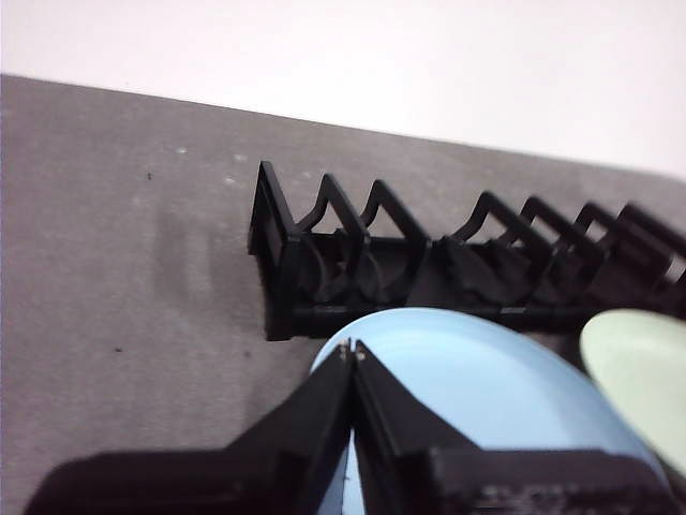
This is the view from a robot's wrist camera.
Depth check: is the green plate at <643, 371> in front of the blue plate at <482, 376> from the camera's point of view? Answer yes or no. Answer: no
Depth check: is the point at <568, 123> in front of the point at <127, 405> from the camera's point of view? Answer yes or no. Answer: no
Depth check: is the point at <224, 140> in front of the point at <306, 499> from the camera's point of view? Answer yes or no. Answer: no
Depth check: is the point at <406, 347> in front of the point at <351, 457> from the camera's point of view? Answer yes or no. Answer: no
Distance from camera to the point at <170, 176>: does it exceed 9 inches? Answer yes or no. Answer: yes
